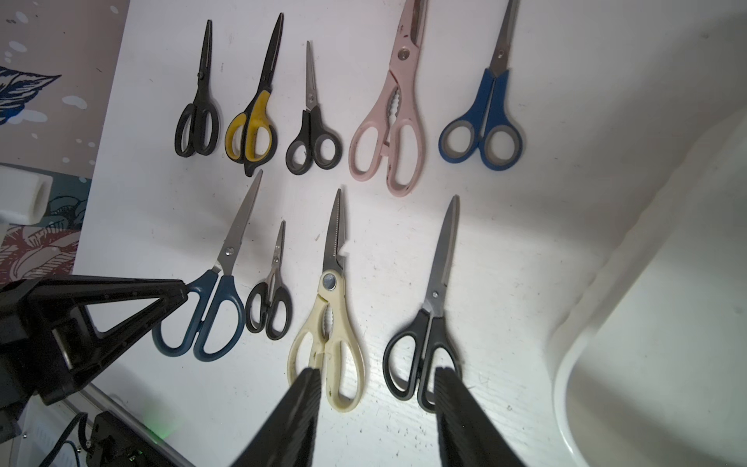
Is the white storage box seen at (646, 323) less than 50 centimeters from where the fingers end?
Yes.

